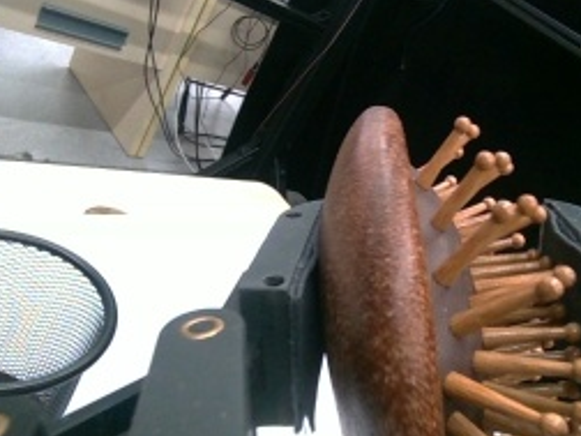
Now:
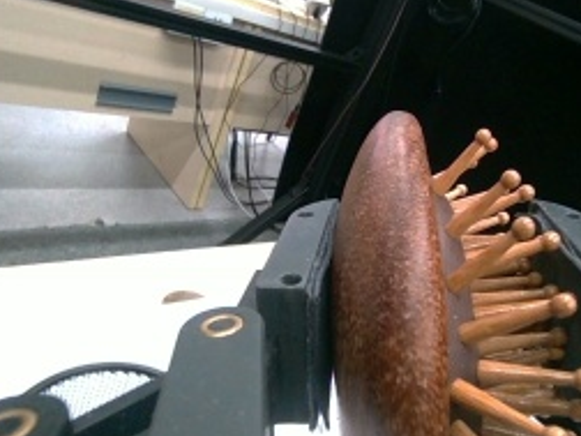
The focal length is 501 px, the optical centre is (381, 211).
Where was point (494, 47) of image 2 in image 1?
[462, 29]
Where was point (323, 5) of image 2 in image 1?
out of view
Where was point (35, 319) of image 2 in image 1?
out of view
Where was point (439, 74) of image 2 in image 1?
[404, 51]
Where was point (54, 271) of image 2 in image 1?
out of view
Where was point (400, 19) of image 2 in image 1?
out of view
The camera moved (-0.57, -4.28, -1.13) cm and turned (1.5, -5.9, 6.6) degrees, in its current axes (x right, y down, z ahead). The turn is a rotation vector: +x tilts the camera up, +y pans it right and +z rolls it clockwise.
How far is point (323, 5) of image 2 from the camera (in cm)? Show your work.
In image 1: out of view, so can't triangulate
Estimated depth ≈ 165.0 cm
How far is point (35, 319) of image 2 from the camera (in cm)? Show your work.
In image 1: out of view, so can't triangulate
Estimated depth ≈ 37.9 cm
